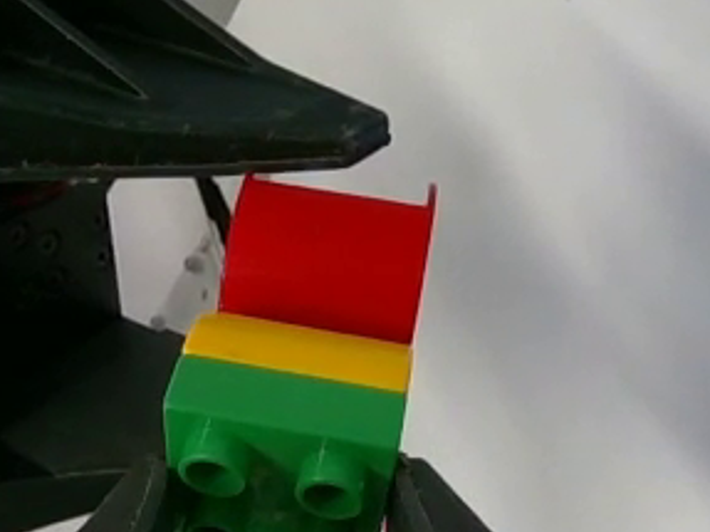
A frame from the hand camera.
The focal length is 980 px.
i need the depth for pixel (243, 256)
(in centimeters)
15.4
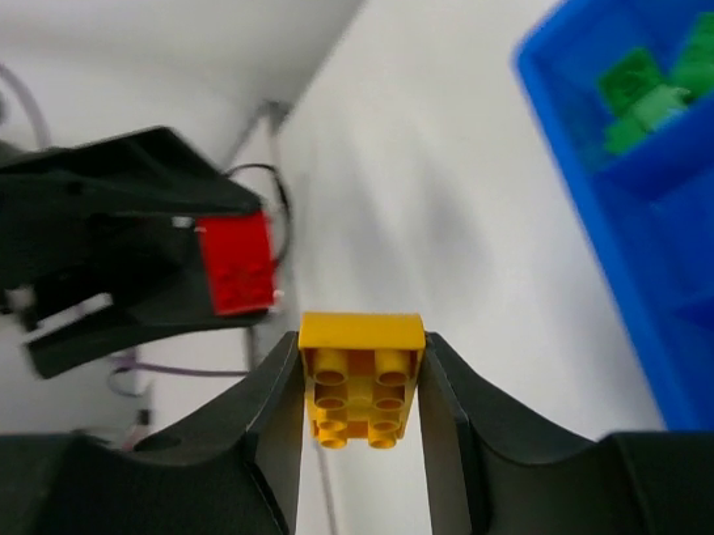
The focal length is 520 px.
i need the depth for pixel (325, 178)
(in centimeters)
62.8
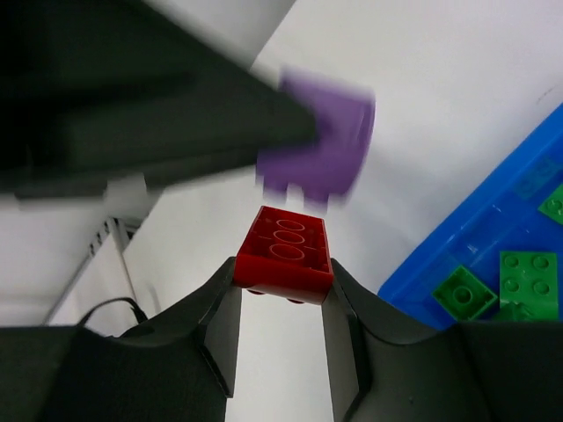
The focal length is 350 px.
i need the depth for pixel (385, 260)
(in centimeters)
31.0
